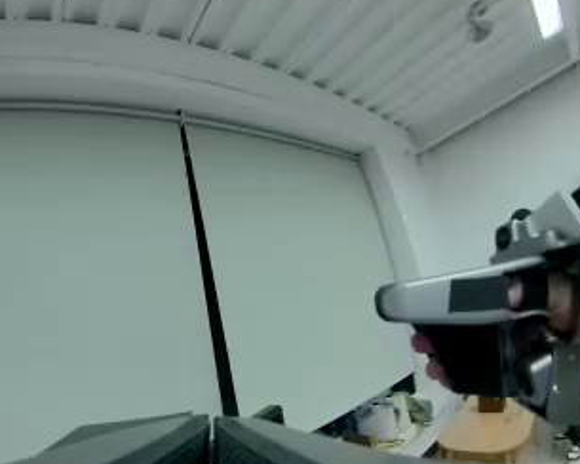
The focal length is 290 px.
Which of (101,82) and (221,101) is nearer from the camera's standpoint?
(101,82)

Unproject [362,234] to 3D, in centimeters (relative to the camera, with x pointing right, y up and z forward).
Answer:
(57.6, -1.7, 235.6)

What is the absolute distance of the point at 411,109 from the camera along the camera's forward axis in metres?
2.857

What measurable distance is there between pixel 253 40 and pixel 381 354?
2302 millimetres

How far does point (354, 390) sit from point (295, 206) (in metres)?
1.277

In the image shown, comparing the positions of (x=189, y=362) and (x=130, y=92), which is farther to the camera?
(x=130, y=92)

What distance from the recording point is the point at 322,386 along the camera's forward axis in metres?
1.581

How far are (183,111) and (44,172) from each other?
0.893 metres

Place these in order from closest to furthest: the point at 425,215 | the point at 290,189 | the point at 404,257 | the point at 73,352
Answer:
1. the point at 73,352
2. the point at 290,189
3. the point at 404,257
4. the point at 425,215

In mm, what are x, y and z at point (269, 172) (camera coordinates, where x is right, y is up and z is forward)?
(-131, 402, 1937)

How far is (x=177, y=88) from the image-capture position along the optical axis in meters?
1.476

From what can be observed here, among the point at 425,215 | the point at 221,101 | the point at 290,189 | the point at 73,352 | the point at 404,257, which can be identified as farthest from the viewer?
the point at 425,215

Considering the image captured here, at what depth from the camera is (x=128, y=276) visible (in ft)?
3.674

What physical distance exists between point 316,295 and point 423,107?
2.296m

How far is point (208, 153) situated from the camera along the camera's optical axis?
65.96 inches

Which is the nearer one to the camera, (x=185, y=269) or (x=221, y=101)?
(x=185, y=269)

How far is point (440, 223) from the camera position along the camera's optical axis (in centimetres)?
303.4

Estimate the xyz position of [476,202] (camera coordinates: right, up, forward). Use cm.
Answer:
(189.0, 32.9, 285.1)

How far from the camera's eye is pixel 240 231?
63.16 inches

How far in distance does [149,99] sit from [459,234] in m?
3.005

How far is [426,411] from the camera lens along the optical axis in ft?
5.869

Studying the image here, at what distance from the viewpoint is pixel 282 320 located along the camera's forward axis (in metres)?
1.564

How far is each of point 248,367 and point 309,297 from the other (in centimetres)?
59.4
